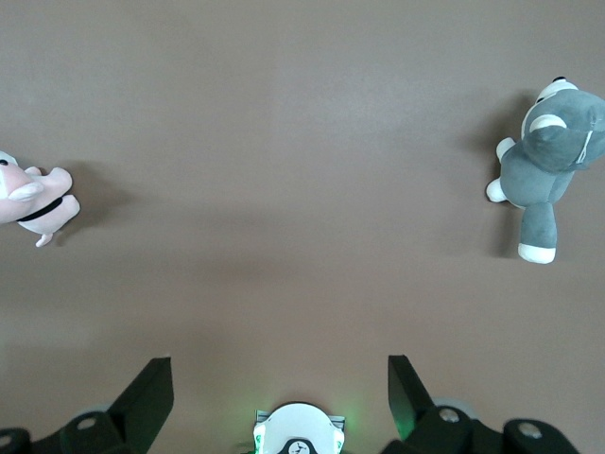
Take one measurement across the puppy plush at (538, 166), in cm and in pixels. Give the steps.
Real size ≈ 12.5 cm
Edge pixels: (497, 146), (570, 181)
Size in pixels = √((570 − 497)² + (181 − 146)²) = 81 px
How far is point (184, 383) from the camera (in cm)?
74.6
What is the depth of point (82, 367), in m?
0.74
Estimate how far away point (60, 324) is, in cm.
72.2
